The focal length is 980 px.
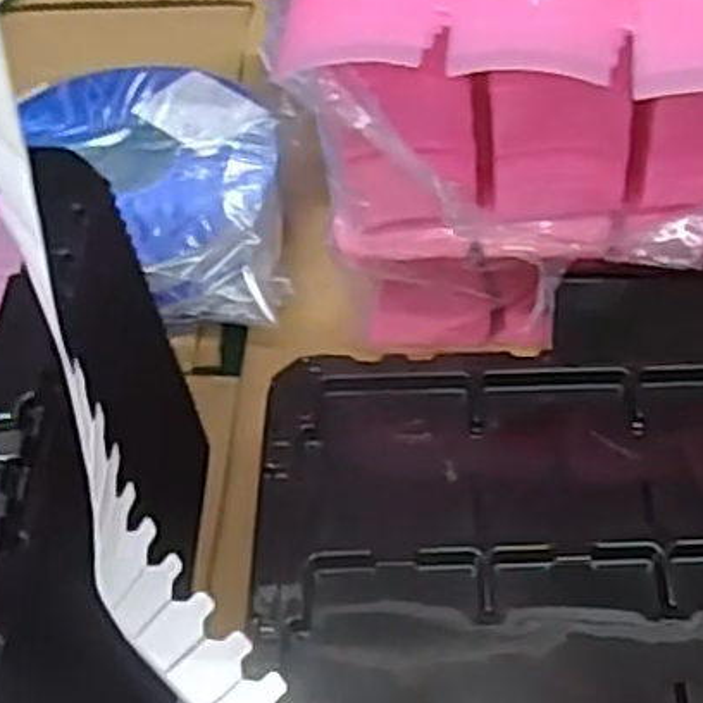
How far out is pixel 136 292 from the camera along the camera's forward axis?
516 millimetres

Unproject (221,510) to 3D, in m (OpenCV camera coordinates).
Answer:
(-0.076, 0.096, 0.589)

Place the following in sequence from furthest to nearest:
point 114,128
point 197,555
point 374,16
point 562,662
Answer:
1. point 114,128
2. point 197,555
3. point 374,16
4. point 562,662

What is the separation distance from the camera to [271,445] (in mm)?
501

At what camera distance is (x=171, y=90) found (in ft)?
2.401

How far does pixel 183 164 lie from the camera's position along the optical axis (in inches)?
27.17

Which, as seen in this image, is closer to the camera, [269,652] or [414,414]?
[269,652]

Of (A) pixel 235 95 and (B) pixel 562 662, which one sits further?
(A) pixel 235 95

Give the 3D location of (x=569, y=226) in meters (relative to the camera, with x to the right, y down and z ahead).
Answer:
(0.124, -0.070, 0.559)

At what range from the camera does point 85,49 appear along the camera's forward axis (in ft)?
2.902

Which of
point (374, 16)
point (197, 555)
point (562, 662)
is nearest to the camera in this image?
point (562, 662)

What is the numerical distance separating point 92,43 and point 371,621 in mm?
626

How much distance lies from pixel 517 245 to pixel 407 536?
0.681 feet

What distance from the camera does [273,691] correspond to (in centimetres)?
34.5

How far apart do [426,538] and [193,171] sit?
0.286 m

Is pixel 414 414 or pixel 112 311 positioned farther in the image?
pixel 414 414

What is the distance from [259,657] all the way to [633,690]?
0.163 metres

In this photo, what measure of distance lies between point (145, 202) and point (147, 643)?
382mm

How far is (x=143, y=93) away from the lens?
0.733 m

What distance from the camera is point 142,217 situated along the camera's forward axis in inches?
25.79

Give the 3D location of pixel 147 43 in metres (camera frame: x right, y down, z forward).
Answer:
(-0.166, -0.253, 0.891)

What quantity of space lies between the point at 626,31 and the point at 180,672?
32.6 cm

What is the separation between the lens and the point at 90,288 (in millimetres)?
455
